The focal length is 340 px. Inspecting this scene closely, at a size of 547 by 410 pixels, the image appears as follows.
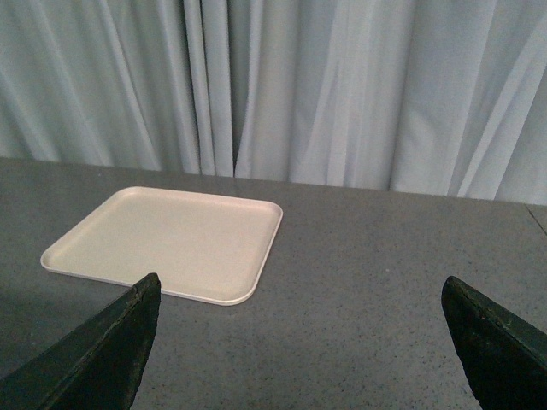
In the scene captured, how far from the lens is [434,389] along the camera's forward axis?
0.317 m

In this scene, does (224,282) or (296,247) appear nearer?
(224,282)

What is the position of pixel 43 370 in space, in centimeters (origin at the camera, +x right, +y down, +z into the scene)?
(-4.3, 3.0, 6.3)

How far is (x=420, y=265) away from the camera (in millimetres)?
464

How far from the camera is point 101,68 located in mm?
636

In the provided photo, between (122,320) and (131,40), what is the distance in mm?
641

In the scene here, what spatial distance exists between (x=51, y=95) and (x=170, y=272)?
0.512 metres

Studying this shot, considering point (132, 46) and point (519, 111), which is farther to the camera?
point (132, 46)

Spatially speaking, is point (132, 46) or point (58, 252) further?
point (132, 46)

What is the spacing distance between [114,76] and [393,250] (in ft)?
1.898

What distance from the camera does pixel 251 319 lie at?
390mm

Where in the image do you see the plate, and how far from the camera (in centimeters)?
[172, 236], 53.0 centimeters

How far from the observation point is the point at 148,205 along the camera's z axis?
610 mm

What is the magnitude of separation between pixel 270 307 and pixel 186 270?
0.432ft

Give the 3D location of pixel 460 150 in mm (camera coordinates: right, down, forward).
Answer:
(304, -95, 551)

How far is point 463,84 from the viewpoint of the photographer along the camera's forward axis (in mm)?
483

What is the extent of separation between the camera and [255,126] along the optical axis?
2.036 feet

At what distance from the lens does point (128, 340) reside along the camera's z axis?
0.263ft
